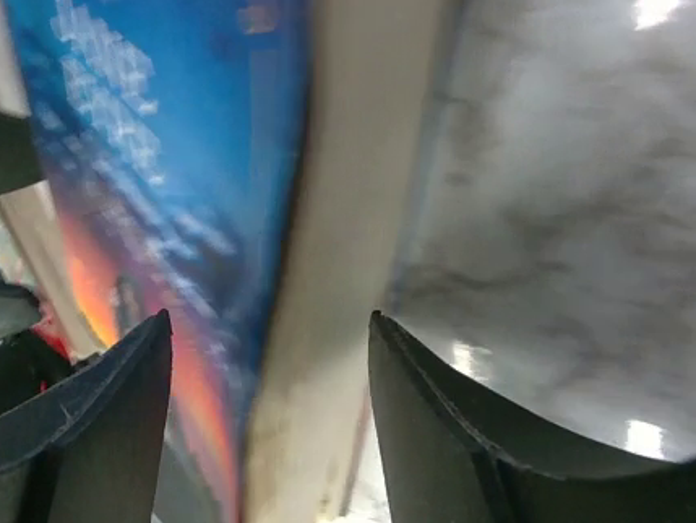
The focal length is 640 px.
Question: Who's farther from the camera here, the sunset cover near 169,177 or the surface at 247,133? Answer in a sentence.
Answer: Between the sunset cover near 169,177 and the surface at 247,133, the one lying at greater depth is the sunset cover near 169,177.

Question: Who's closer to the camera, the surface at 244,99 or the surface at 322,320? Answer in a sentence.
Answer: Of the two, the surface at 244,99 and the surface at 322,320, the one nearest the camera is the surface at 244,99.

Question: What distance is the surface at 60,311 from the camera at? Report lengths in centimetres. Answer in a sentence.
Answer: From the viewpoint of this photo, the surface at 60,311 is 34.1 cm away.

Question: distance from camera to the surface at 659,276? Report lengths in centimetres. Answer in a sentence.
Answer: The z-distance from the camera to the surface at 659,276 is 10.3 cm.

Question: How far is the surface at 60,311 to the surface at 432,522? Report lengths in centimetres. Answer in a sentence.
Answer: The distance separating the surface at 60,311 and the surface at 432,522 is roughly 30.2 cm.

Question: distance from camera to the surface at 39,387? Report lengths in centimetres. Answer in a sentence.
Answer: Measured from the camera, the surface at 39,387 is 51.4 cm away.

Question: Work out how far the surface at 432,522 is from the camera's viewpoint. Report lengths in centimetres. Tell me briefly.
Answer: The surface at 432,522 sits 9.4 cm from the camera.

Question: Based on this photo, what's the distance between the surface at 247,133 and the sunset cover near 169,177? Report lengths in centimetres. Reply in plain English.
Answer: Straight-line distance, the surface at 247,133 to the sunset cover near 169,177: 4.2 cm.

